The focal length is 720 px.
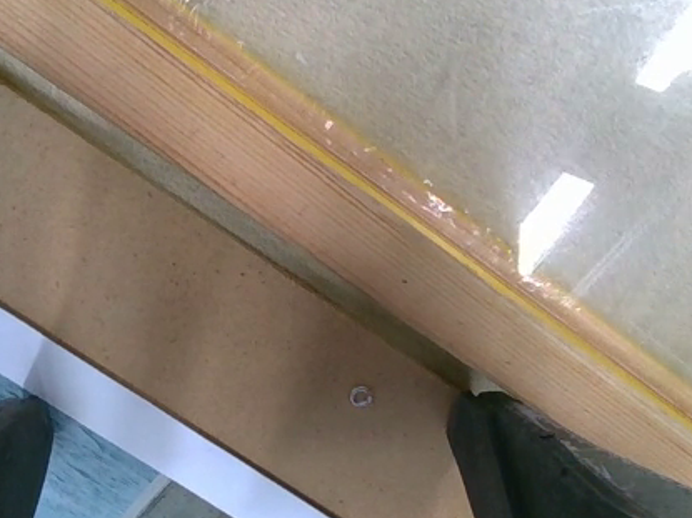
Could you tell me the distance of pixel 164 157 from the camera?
4.93 inches

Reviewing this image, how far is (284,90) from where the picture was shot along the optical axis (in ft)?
0.41

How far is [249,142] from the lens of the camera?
0.12 m

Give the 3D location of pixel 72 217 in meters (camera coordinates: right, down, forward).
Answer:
(-0.050, -0.008, 0.127)

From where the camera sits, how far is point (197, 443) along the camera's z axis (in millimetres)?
146

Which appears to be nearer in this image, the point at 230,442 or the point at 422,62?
the point at 422,62

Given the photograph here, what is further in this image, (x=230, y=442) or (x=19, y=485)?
(x=230, y=442)

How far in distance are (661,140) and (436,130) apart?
1.66 inches

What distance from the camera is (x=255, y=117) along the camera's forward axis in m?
0.12

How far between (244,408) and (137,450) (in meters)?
0.02

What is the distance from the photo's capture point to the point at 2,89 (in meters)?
0.12

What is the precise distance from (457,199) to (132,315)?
2.58 inches

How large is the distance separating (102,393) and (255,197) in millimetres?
51

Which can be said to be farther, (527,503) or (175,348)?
(175,348)

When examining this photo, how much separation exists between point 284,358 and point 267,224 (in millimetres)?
28

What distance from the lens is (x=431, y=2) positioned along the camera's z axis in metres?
0.12

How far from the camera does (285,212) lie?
13.1 centimetres

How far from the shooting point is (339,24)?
0.12 metres

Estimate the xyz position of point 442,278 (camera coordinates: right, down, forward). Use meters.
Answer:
(0.018, 0.004, 0.138)

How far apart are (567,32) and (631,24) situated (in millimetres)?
11

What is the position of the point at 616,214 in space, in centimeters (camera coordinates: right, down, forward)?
(5.1, -0.8, 14.1)
